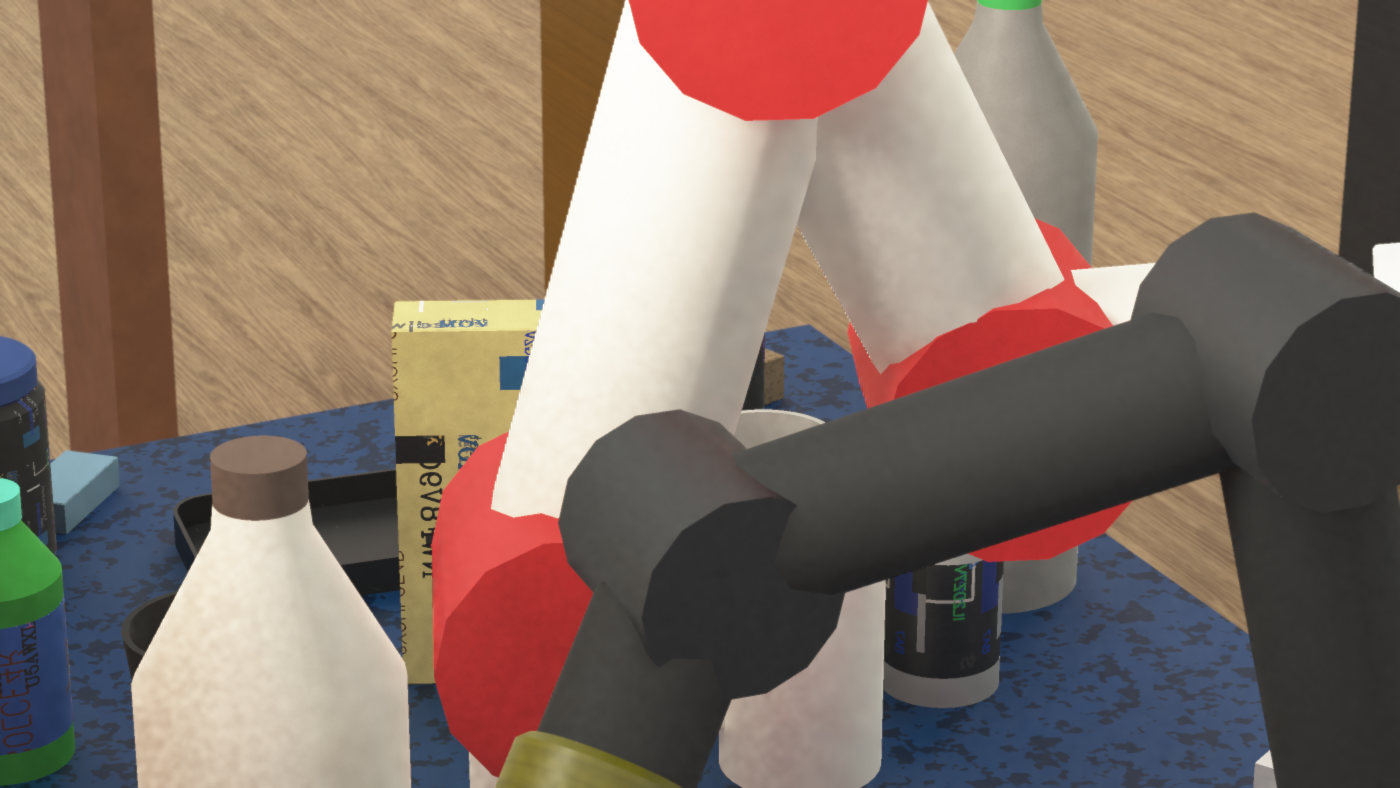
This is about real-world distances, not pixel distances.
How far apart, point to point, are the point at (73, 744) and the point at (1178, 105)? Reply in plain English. Taking depth into account, the point at (73, 744) and the point at (1178, 105) are 10.8 ft apart.
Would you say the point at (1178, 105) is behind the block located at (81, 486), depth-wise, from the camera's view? yes
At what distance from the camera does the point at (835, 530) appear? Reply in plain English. The distance from the camera to the point at (835, 530) is 3.3 ft.
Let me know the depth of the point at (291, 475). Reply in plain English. The depth of the point at (291, 475) is 3.5 ft.
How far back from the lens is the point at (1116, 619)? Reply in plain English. From the lens, the point at (1116, 619) is about 5.5 ft away.
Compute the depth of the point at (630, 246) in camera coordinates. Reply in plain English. The point at (630, 246) lies at roughly 3.9 ft from the camera.
